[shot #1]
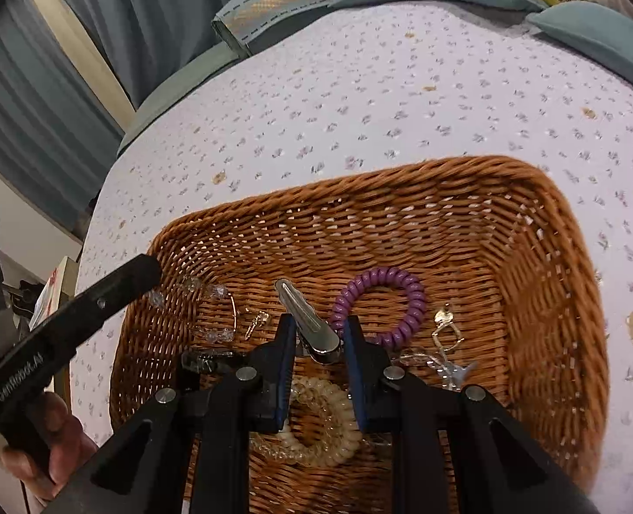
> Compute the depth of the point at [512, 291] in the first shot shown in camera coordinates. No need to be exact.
Roughly 12 cm from the viewpoint.
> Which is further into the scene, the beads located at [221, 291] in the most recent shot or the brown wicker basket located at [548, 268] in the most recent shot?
The farther one is the beads.
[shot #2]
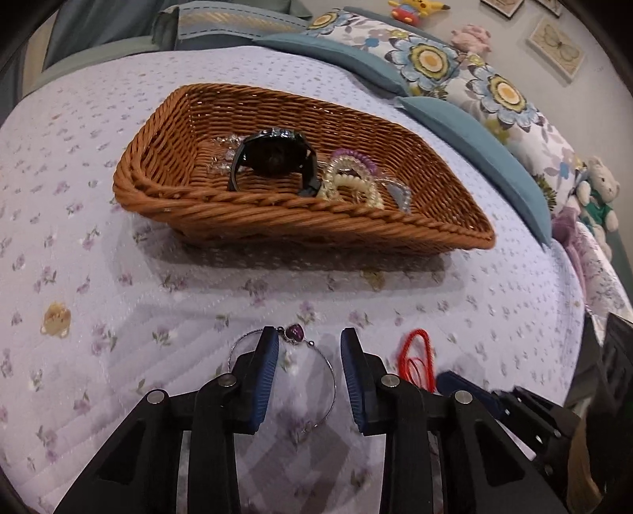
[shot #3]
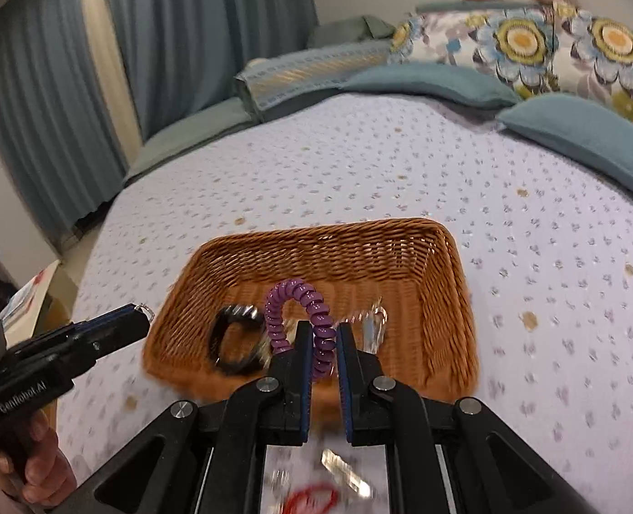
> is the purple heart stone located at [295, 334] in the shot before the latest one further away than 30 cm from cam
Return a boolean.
False
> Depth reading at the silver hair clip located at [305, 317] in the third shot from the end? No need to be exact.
Approximately 13 cm.
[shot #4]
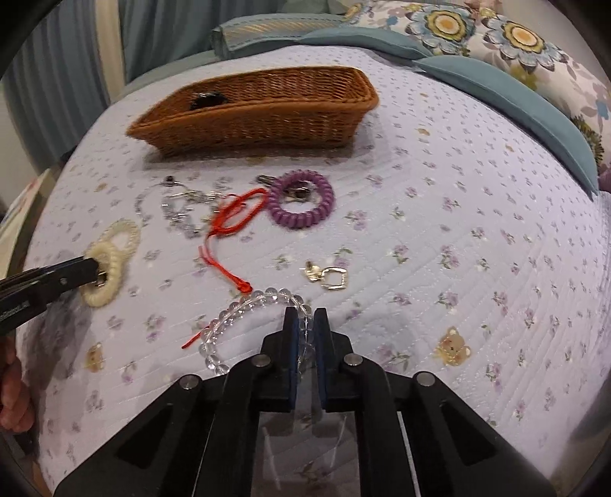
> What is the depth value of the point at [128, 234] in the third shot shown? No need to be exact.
That's 53 cm.
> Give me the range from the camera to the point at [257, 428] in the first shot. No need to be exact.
Approximately 7 cm.
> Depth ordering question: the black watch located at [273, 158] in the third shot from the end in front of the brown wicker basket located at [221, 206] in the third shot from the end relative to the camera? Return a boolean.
False
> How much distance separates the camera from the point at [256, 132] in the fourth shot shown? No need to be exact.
Maybe 21 cm.
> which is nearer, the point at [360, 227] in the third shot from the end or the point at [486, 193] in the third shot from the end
The point at [360, 227] in the third shot from the end is nearer the lens.
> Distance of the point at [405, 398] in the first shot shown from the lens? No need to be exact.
The camera is 7 cm from the point at [405, 398] in the first shot shown.
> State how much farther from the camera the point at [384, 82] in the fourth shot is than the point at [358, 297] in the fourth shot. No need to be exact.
The point at [384, 82] in the fourth shot is 30 cm farther back.
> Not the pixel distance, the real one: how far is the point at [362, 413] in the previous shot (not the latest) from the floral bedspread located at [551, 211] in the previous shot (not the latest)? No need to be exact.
Roughly 43 cm in a straight line.
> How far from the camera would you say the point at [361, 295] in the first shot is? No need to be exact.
The depth is 16 cm.
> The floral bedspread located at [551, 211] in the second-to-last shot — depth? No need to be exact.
I'd estimate 31 cm.
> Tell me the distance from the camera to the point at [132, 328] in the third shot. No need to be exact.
About 14 cm.
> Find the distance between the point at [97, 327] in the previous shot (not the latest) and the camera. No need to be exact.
The depth is 12 cm.
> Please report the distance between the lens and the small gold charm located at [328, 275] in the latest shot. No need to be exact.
I'd say 14 cm.
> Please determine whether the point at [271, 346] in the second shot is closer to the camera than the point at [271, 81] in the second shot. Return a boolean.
True
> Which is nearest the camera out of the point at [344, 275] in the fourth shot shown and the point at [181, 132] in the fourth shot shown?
That's the point at [344, 275] in the fourth shot shown.
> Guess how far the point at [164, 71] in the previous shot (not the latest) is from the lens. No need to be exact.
I'd say 149 cm.
